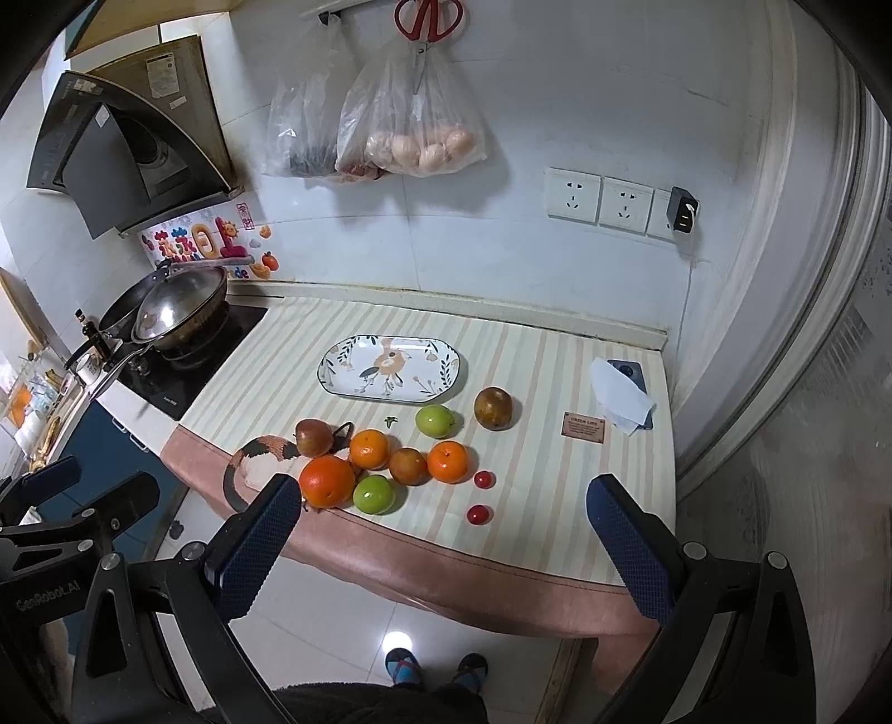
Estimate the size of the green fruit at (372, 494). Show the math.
Actual span: about 5.4 cm
Edge pixels: (362, 479), (384, 511)
Apparent span = sqrt((384 - 362)^2 + (511 - 479)^2) = 39 px
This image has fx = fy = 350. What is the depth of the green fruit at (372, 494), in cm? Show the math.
Distance = focal length * actual span / apparent span = 350 * 5.4 / 39 = 48.5 cm
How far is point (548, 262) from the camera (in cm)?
60.3
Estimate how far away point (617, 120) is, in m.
0.358
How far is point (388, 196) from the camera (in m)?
0.594
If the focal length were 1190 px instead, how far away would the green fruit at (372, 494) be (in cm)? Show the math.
Distance = focal length * actual span / apparent span = 1190 * 5.4 / 39 = 164.8 cm
